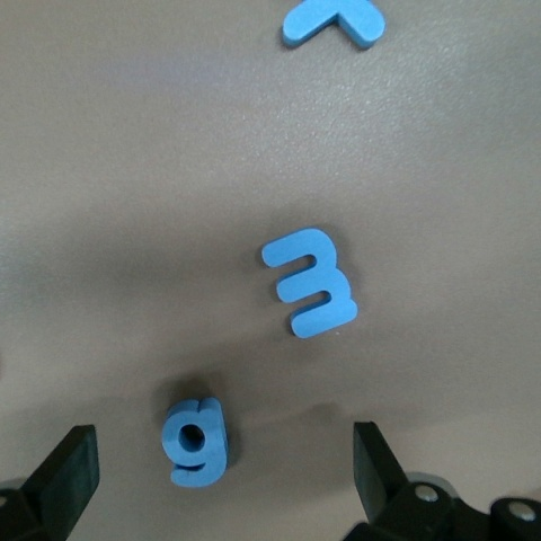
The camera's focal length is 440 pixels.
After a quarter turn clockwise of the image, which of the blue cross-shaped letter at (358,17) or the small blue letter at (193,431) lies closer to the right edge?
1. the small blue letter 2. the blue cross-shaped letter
2
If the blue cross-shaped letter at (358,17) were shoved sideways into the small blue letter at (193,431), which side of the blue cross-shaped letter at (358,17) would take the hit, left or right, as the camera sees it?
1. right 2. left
2
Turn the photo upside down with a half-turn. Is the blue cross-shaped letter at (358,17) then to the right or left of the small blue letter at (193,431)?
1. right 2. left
2
